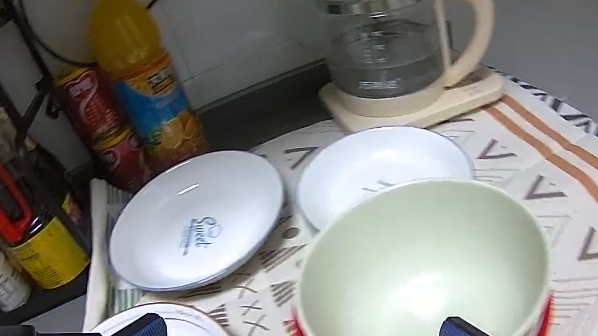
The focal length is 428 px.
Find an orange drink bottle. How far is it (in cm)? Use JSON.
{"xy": [135, 67], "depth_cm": 45.0}
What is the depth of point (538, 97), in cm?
50.1
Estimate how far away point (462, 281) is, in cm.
29.3
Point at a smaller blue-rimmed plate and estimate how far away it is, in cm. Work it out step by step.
Position in the image: (380, 170)
Endpoints: (295, 196), (453, 142)
Apparent size = √((453 - 295)² + (196 - 142)²) = 167 px
True size ≈ 17.8 cm
Distance = focal length · true size / apparent size = 428 · 17.8 / 167 = 45.6 cm
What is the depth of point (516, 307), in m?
0.241
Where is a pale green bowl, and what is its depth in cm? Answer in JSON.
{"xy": [420, 268], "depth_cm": 30.7}
